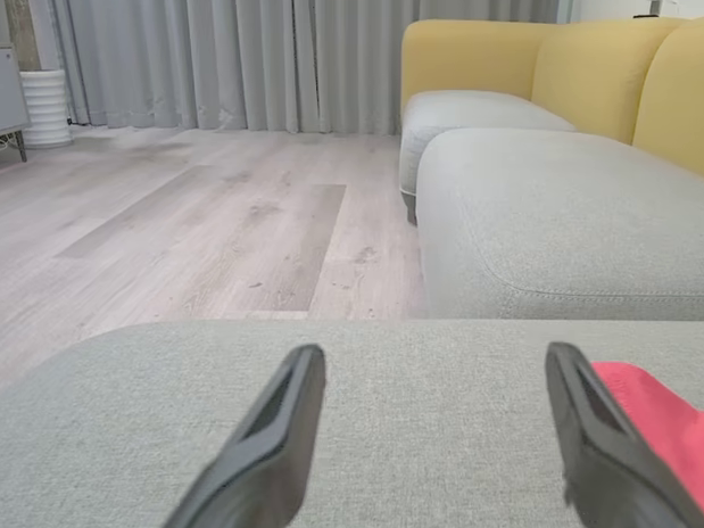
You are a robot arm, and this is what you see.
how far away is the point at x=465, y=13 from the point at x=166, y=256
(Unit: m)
2.65

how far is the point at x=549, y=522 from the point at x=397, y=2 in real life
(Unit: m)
3.65

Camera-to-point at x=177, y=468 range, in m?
0.29

